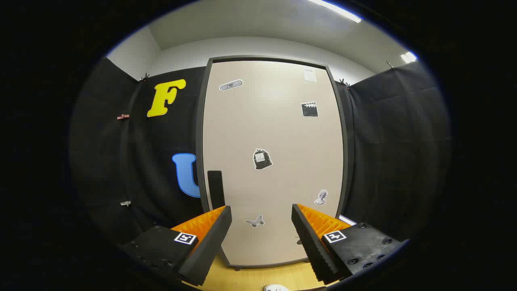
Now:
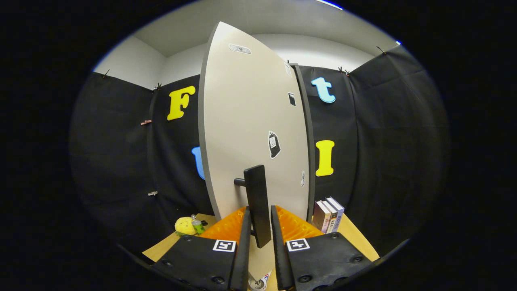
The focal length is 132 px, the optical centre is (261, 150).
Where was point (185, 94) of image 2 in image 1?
[173, 88]
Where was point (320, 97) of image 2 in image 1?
hidden
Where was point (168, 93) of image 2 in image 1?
[153, 86]
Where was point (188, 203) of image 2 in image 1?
[165, 217]
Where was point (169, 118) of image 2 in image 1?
[149, 114]
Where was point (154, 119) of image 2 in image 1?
[132, 113]
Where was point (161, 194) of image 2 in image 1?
[135, 204]
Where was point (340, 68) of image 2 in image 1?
[341, 81]
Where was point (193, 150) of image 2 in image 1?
[174, 157]
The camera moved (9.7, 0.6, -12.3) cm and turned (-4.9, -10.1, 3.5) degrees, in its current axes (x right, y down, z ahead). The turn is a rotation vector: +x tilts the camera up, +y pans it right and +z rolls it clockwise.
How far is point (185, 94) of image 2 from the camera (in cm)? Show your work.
Same point in image 1: (173, 88)
Lens distortion: too large to triangulate
Depth by eye: about 83.1 cm
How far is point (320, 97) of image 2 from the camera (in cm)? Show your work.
Same point in image 1: hidden, so can't triangulate
Depth by eye: about 84.1 cm
